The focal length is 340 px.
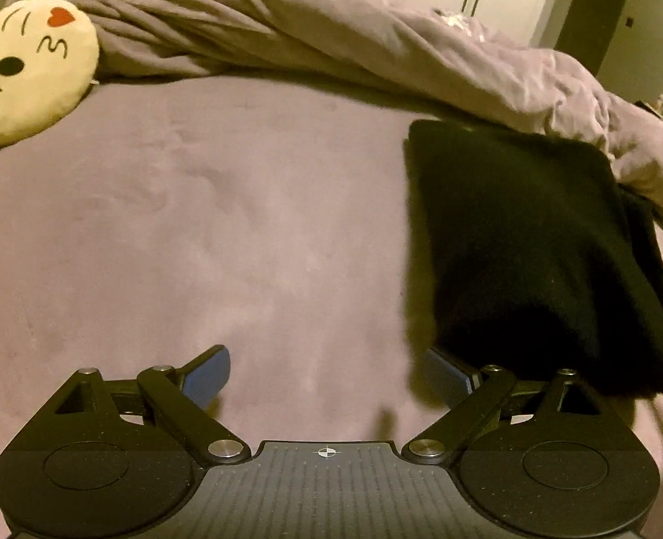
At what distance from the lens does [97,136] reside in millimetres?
326

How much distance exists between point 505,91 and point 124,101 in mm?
589

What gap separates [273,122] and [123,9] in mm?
414

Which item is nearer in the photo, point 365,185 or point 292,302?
point 292,302

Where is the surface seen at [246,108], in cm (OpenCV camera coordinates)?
(-11.5, -21.6, 40.9)

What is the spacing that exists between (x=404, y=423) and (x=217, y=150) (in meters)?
0.311

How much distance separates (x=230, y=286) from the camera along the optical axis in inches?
8.87

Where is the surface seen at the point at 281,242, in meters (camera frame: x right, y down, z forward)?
(-0.039, -0.021, 0.261)

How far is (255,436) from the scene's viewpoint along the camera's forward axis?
16.3 centimetres

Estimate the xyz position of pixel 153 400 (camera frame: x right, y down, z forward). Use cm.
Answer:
(-4.7, 3.5, 7.6)

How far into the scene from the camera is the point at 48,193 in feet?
0.820

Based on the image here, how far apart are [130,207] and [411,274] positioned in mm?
247

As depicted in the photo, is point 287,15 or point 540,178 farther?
point 287,15

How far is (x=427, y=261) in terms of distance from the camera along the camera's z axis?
272mm

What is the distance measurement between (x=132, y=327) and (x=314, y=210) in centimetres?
17.7

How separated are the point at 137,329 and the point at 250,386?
0.273 feet

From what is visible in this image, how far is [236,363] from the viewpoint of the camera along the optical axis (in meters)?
0.190

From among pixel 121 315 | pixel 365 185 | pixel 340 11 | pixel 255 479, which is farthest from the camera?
pixel 340 11

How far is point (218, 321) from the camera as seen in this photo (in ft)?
0.675

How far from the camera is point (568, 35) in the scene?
2.208 metres

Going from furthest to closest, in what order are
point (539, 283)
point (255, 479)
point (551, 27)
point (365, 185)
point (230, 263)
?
point (551, 27)
point (365, 185)
point (230, 263)
point (539, 283)
point (255, 479)

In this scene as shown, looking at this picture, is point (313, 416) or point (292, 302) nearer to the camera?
point (313, 416)

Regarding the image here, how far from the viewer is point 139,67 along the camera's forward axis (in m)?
0.432
